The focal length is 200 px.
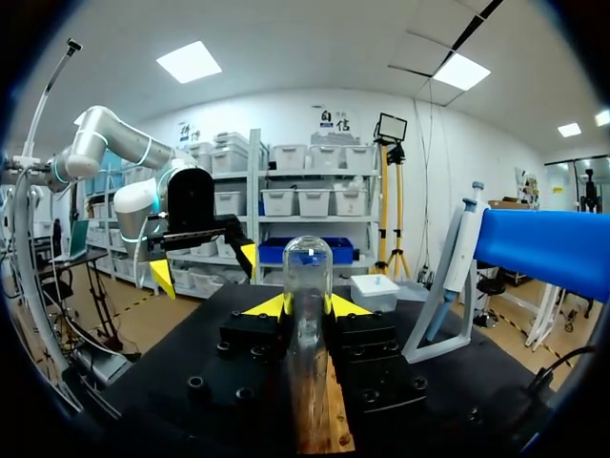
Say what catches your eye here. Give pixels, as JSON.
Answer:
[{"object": "test tube", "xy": [307, 277]}]

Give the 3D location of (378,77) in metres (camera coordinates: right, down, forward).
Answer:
(0.851, -1.769, 1.883)

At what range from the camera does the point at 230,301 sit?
0.527 meters

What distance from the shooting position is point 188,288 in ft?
6.302

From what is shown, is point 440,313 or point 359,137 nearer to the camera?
point 440,313

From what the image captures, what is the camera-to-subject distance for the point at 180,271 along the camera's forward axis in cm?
189.5

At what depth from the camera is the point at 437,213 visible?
2288mm

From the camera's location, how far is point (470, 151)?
7.288 feet

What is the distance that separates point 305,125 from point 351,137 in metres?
0.576

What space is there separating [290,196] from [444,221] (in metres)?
2.094

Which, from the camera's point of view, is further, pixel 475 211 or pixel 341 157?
pixel 341 157

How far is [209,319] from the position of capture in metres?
0.416

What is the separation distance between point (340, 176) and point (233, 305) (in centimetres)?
167.7

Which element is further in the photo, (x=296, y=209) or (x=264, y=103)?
(x=264, y=103)

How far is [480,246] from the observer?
0.615 feet

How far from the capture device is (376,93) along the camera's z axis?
221.1 cm

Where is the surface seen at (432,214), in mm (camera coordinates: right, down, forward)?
(1615, -111, 2290)

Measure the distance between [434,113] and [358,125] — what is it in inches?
50.58
